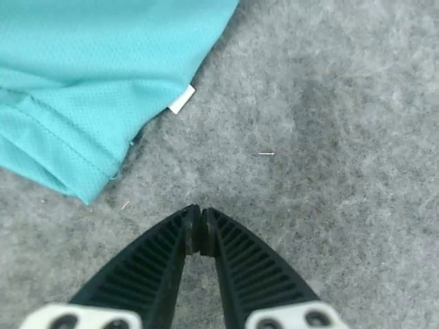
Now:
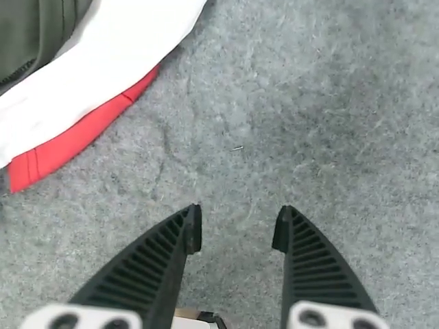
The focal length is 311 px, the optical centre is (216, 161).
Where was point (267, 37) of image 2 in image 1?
[338, 8]
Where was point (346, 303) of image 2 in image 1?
on the gripper
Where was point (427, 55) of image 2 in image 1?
out of view
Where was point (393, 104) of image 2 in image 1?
out of view
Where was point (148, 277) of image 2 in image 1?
on the gripper
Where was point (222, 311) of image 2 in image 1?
out of view
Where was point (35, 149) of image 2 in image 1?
out of view
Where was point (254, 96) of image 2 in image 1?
[305, 84]
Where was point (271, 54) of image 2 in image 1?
[339, 33]
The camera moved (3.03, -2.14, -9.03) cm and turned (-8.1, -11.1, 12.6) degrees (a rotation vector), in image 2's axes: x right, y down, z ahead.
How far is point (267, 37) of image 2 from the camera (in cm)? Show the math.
Match in image 1: (338, 8)
Lens distortion: small
Without the rotation = (338, 8) rotated by (8.1, 11.1, -12.6) degrees = (379, -106)
Parallax in y = -106 - 37 = -143 px
Pixels from centre = -106 - 161 = -267 px
Depth = (focal length × move down - pixels from centre × move ahead) / parallax = (311 × (-2.14) - (-267) × (-9.03)) / (-143) = (-665.54 - 2411.01) / (-143) = -3076.55 / (-143) = 21.5 cm
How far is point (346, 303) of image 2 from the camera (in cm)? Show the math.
Match in image 1: it moves with the camera, so can't triangulate
Depth ≈ 7.8 cm
